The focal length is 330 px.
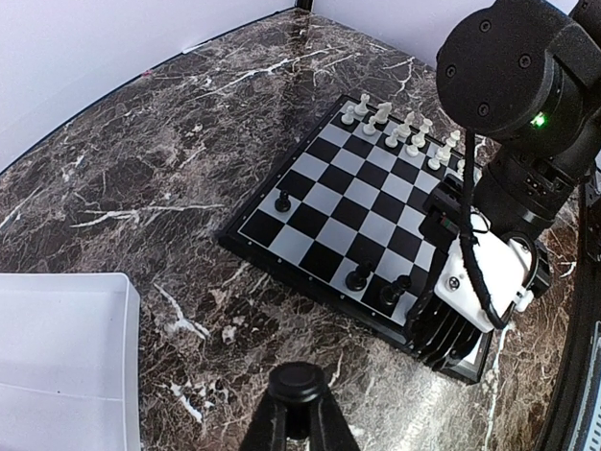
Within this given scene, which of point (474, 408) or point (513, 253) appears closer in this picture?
point (513, 253)

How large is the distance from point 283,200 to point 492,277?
20.5 centimetres

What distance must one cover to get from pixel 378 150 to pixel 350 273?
0.575 feet

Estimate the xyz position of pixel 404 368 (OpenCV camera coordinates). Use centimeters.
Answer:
(9.4, 12.8, 26.7)

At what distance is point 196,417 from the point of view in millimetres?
223

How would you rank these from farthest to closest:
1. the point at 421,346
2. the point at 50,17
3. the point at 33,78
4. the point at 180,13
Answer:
the point at 180,13, the point at 33,78, the point at 50,17, the point at 421,346

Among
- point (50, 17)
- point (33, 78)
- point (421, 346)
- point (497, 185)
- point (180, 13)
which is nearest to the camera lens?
point (421, 346)

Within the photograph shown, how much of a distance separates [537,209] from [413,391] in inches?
7.38

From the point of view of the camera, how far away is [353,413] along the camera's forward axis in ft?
0.80

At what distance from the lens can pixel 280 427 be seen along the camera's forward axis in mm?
70

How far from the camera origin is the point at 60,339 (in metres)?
0.23

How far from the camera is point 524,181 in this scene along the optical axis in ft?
0.53

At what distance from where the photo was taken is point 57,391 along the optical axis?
206 millimetres

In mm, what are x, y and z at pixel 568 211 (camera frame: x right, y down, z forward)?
(440, -22, 416)

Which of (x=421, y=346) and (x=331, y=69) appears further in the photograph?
(x=331, y=69)

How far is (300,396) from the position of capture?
7.8 centimetres

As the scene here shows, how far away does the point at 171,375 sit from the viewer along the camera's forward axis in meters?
0.24

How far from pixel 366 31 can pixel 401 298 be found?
2.048 ft

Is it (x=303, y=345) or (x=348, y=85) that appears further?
(x=348, y=85)

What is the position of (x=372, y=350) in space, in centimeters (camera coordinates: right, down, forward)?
(6.4, 11.0, 27.3)

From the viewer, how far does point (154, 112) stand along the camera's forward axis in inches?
15.60

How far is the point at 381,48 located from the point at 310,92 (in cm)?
25.0

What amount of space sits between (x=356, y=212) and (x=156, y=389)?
24.9 cm
